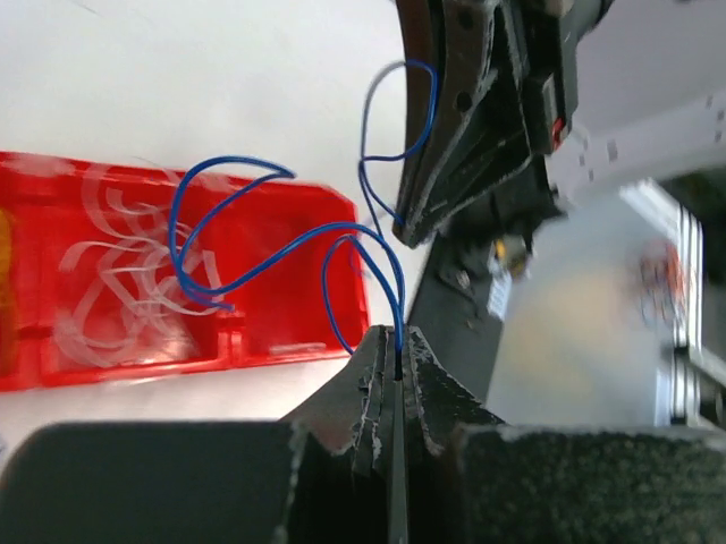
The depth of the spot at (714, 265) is 2.682 metres.
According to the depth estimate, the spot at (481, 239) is 0.612 metres from the camera.
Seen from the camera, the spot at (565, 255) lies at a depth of 0.721 metres.
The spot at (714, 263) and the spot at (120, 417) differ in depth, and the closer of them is the spot at (120, 417).
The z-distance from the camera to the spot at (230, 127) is 0.511 metres.
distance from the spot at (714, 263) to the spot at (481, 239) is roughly 2.816 metres
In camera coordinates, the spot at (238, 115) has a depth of 0.520 metres.
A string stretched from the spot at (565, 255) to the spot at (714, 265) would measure 2.620 metres.
